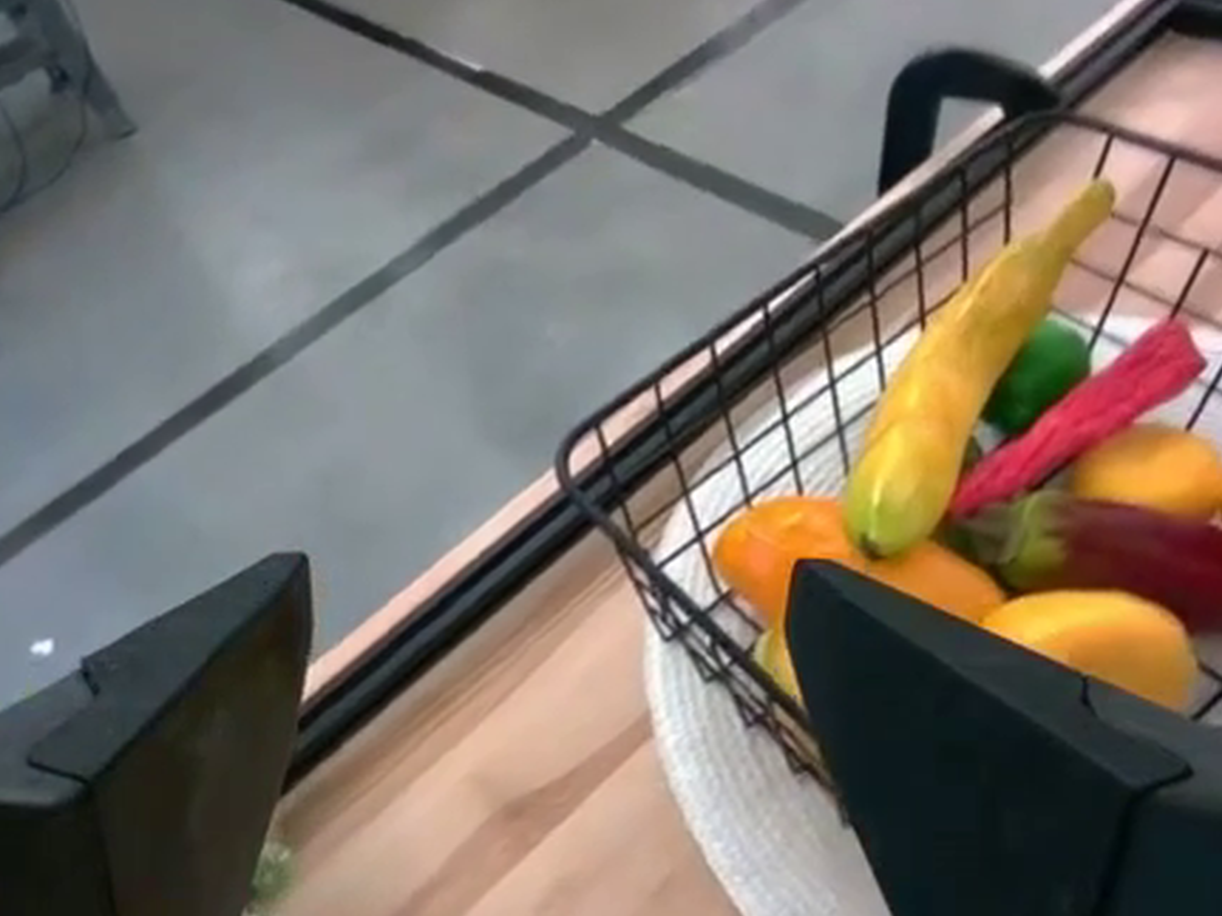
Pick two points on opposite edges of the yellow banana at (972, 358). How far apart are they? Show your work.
Actual size ≈ 3.7 cm
Edge pixels: (922, 331), (1002, 375)
Apparent size = √((1002 - 922)² + (375 - 331)²) = 91 px
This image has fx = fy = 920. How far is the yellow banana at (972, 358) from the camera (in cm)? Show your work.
Depth = focal length × actual size / apparent size = 920 × 3.7 / 91 = 37.4 cm
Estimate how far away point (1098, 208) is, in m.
0.380
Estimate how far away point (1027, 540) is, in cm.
33.4
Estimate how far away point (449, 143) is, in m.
2.368
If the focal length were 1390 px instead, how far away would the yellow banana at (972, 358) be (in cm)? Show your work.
Depth = focal length × actual size / apparent size = 1390 × 3.7 / 91 = 56.5 cm
